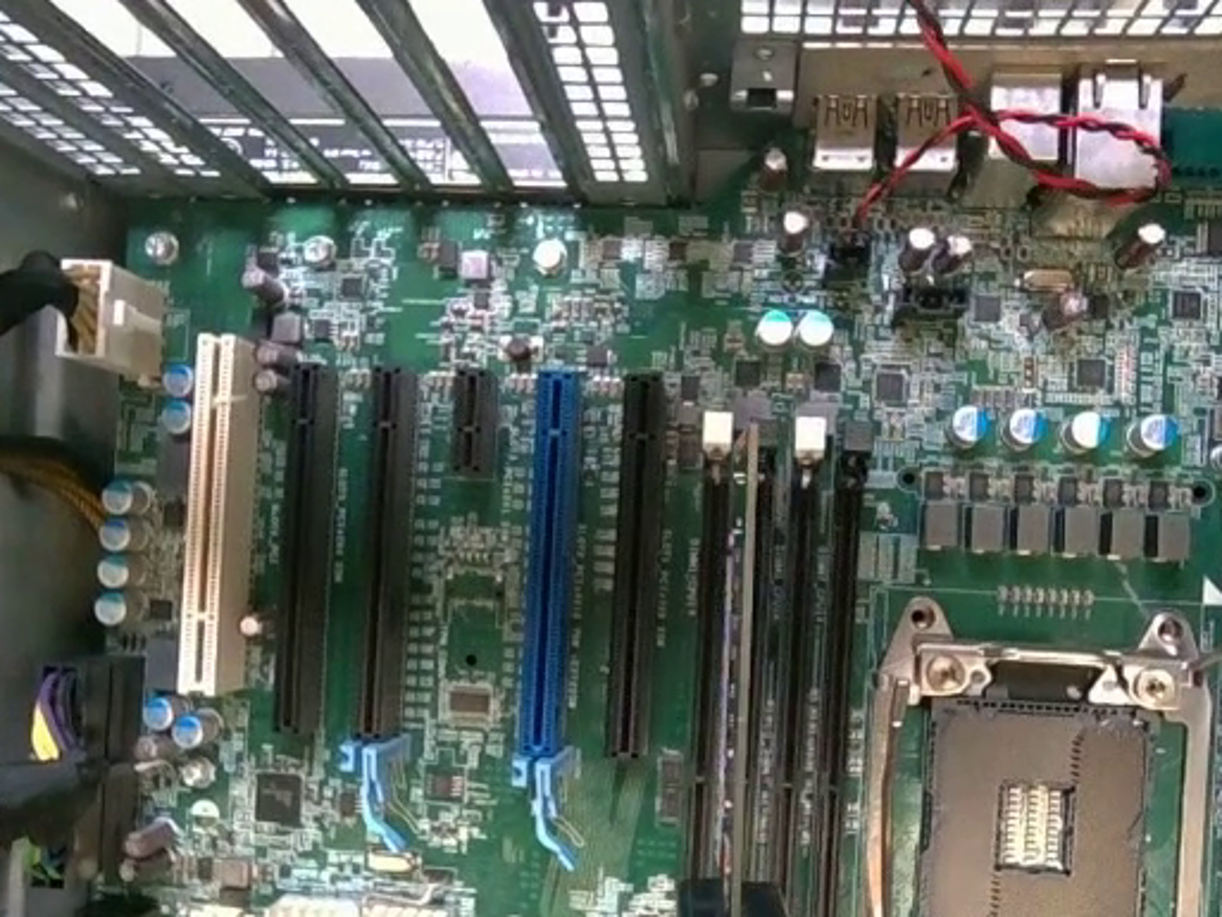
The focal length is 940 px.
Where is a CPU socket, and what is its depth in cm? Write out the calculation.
Pixel: (1039, 808)
Edges: (864, 816), (1209, 832)
Size in pixels = sqrt((1209 - 864)**2 + (832 - 816)**2) = 345 px
True size ~ 7.9 cm
Distance from the camera = focal length * true size / size in pixels = 940 * 7.9 / 345 = 21.5 cm
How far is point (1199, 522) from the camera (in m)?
0.216
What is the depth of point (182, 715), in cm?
22.8
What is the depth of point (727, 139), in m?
0.221
